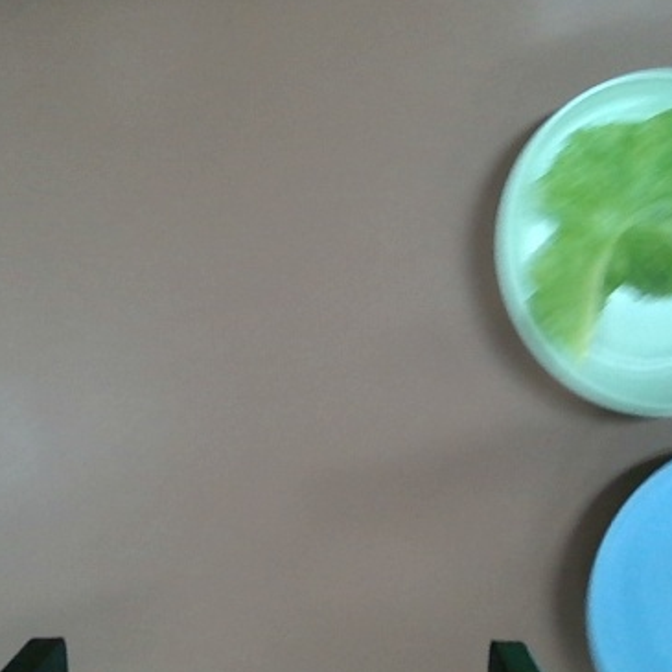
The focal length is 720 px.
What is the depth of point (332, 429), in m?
0.43
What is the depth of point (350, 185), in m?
0.43
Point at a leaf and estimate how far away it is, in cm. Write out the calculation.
Position in the image: (654, 208)
Edges: (587, 127), (670, 296)
Apparent size = sqrt((670 - 587)^2 + (296 - 127)^2) = 188 px
True size ≈ 11.2 cm
Depth = focal length * true size / apparent size = 720 * 11.2 / 188 = 42.9 cm
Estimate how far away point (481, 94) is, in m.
0.43
